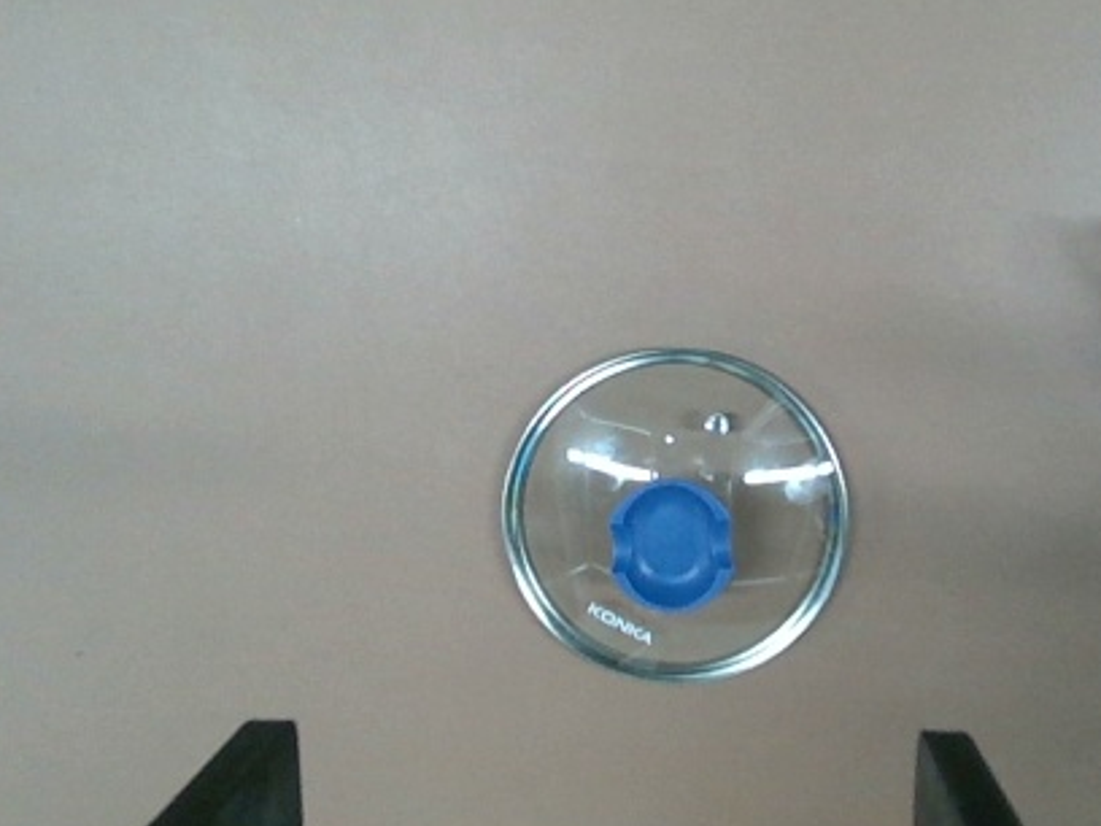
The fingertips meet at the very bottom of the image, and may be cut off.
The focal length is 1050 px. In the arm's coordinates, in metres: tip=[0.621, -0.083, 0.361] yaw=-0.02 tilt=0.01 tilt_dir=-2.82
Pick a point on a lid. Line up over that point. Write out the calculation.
Lid: pixel (673, 519)
Where the gripper would land: (665, 450)
Gap right in the picture ≈ 0.004 m
Gap up in the picture ≈ -0.023 m
Picture right, in the arm's axes = (cos(yaw), sin(yaw)) = (cos(-0.02), sin(-0.02)) = (1.000, -0.020)
Picture up, in the arm's axes = (-sin(yaw), cos(yaw)) = (0.020, 1.000)
Move = gap right × picture right + gap up × picture up = 0.004 × (1.000, -0.020) + (-0.023) × (0.020, 1.000) = (0.004, -0.023) m
New position = tip + move = (0.621, -0.083) + (0.004, -0.023) = (0.625, -0.106) m
Length of the move = √(0.004² + (-0.023)²) = 0.023 m
Already lined up (within 0.02 m)? 0.023 ≥ 0.02, so no
